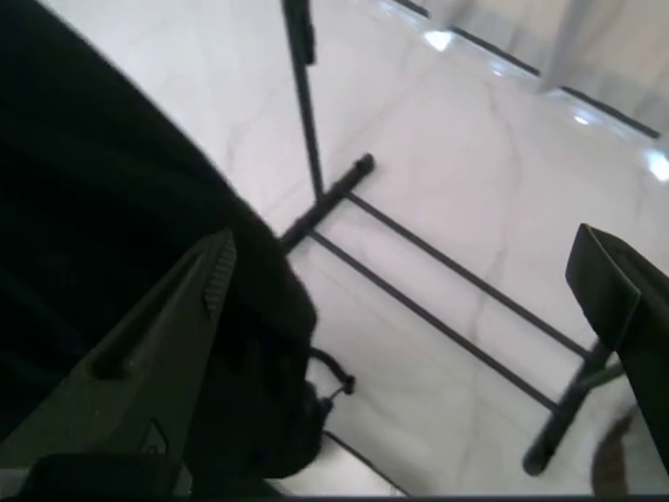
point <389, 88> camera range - 135.7 cm
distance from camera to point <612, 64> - 117.8 cm
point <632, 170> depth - 116.8 cm
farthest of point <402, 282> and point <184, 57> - point <184, 57>
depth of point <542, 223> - 111.2 cm
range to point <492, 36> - 137.2 cm
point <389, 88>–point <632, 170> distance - 72.4 cm
